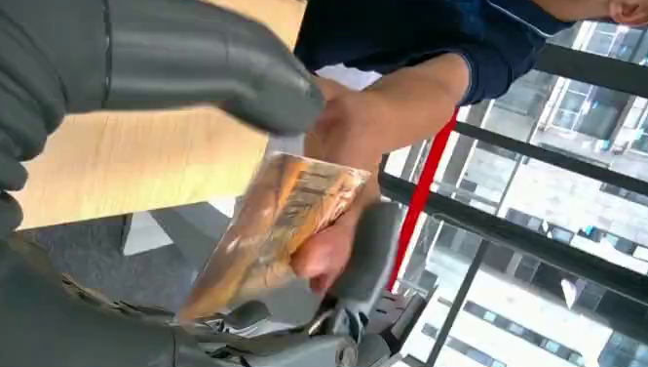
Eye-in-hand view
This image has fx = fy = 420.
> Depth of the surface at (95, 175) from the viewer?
~39.9 centimeters.
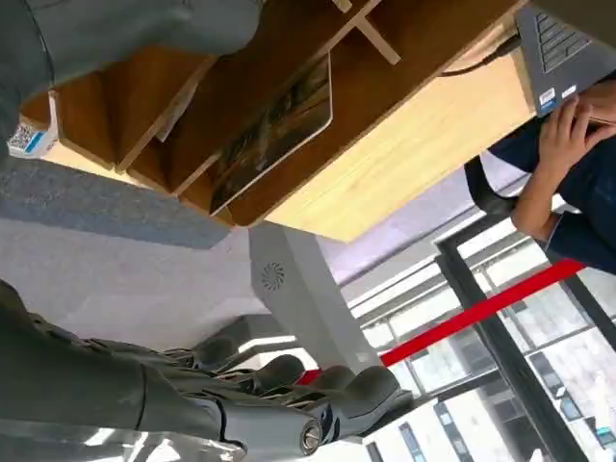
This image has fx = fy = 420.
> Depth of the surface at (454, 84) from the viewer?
~39.7 centimeters.
